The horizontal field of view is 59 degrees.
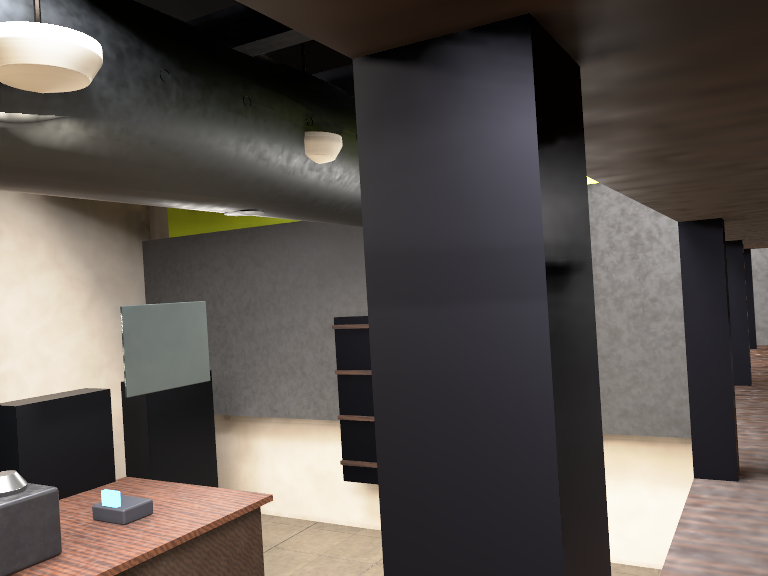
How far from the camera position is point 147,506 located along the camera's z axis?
5131 millimetres

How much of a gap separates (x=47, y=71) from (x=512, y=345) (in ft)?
8.551

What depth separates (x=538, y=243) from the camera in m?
0.326

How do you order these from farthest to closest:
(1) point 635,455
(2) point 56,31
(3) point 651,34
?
(1) point 635,455 → (2) point 56,31 → (3) point 651,34

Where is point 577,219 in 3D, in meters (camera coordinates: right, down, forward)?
(0.110, -0.039, 0.386)

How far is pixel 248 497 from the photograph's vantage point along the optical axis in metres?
5.477

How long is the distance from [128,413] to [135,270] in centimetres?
246.3

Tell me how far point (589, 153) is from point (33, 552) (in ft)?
15.274

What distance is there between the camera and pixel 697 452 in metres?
1.716

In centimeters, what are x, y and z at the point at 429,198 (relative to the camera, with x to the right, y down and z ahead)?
(2.4, -4.7, 35.4)

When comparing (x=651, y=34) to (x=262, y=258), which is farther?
(x=262, y=258)

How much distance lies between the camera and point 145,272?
856.9 centimetres

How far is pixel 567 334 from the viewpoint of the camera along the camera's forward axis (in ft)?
1.159

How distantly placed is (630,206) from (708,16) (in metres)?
5.706

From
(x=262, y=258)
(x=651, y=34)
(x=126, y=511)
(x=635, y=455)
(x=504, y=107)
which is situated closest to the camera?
(x=504, y=107)

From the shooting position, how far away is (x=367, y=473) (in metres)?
6.907

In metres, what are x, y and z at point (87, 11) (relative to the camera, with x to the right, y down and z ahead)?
(-1.264, -1.178, 2.902)

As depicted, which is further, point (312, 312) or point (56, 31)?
point (312, 312)

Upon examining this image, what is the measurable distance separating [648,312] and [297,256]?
363.2 centimetres

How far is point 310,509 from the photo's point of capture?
7.691 meters

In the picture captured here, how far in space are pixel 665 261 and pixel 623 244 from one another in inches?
14.21

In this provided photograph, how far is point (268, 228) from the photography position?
758.7 cm
